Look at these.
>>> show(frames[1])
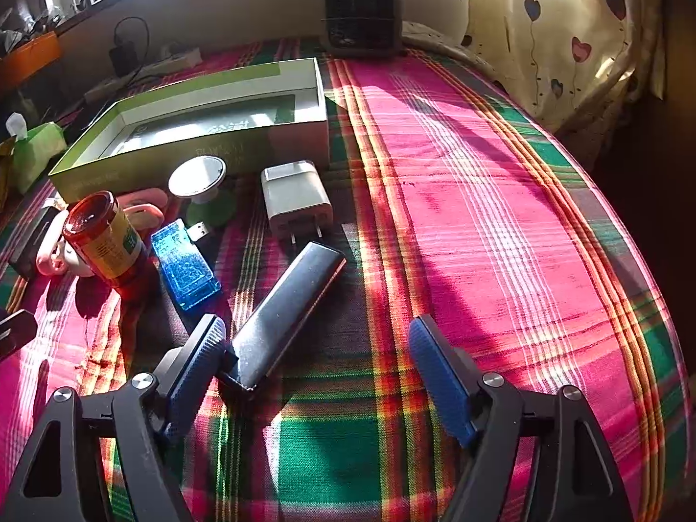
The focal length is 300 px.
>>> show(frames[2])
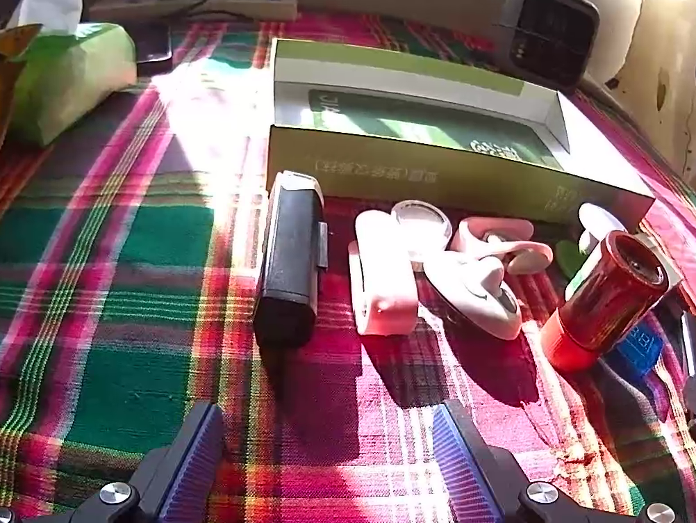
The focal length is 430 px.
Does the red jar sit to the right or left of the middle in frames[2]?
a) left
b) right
b) right
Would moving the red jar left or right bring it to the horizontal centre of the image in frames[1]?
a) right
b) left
a) right
